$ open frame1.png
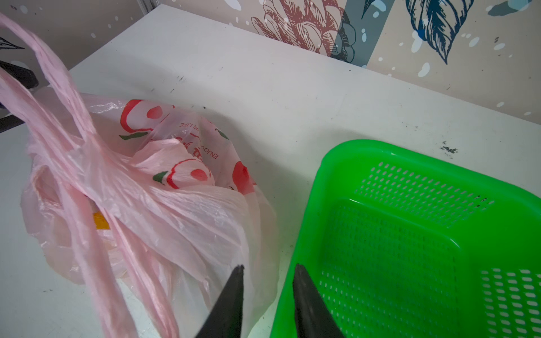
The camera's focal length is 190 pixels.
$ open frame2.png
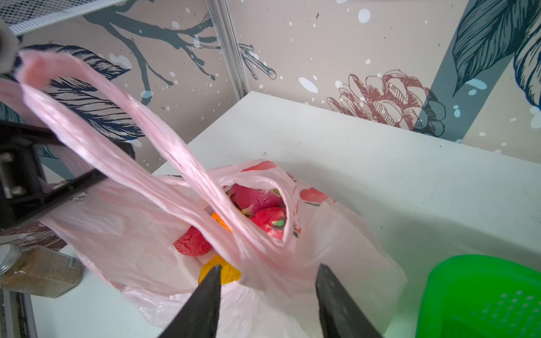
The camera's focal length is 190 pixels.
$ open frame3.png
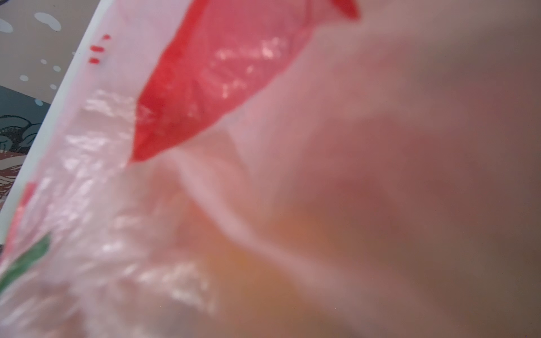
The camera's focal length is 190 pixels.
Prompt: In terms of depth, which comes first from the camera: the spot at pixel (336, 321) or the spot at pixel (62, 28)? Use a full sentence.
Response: Of the spot at pixel (336, 321) and the spot at pixel (62, 28), nearest the camera position is the spot at pixel (336, 321).

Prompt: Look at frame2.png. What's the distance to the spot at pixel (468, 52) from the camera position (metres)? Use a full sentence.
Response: From where the picture was taken, the spot at pixel (468, 52) is about 0.320 metres away.

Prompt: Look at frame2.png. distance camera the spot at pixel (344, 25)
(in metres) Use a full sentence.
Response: The range from the camera to the spot at pixel (344, 25) is 0.408 metres.

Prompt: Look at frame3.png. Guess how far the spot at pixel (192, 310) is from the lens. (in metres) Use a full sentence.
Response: The distance between the lens and the spot at pixel (192, 310) is 0.141 metres.

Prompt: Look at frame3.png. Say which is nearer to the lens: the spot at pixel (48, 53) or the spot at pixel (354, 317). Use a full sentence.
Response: Of the spot at pixel (48, 53) and the spot at pixel (354, 317), the lower depth value goes to the spot at pixel (354, 317).

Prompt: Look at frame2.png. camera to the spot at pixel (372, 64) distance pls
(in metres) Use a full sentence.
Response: The spot at pixel (372, 64) is at a depth of 0.420 metres.

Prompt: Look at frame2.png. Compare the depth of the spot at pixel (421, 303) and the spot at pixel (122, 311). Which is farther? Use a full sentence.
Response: Checking the spot at pixel (421, 303) against the spot at pixel (122, 311), the farther from the camera turns out to be the spot at pixel (122, 311).

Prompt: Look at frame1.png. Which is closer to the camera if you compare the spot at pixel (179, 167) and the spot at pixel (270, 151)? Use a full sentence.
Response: Measured from the camera, the closer of the spot at pixel (179, 167) and the spot at pixel (270, 151) is the spot at pixel (179, 167).

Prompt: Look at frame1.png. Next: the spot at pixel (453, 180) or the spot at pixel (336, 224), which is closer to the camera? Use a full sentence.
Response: Measured from the camera, the closer of the spot at pixel (453, 180) and the spot at pixel (336, 224) is the spot at pixel (453, 180).

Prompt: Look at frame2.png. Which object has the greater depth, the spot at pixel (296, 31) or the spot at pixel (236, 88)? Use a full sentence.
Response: Checking the spot at pixel (296, 31) against the spot at pixel (236, 88), the farther from the camera turns out to be the spot at pixel (236, 88).

